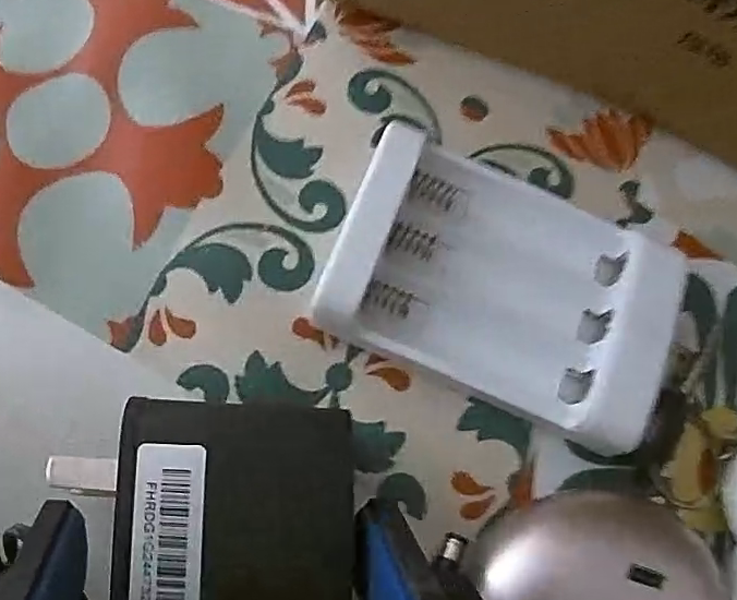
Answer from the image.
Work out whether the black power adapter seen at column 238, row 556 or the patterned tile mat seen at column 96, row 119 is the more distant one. The patterned tile mat
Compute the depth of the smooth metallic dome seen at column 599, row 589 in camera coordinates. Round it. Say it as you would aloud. Eleven centimetres
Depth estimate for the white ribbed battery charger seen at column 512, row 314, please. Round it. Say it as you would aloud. Fourteen centimetres
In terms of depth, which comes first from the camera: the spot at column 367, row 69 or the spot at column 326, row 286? The spot at column 326, row 286
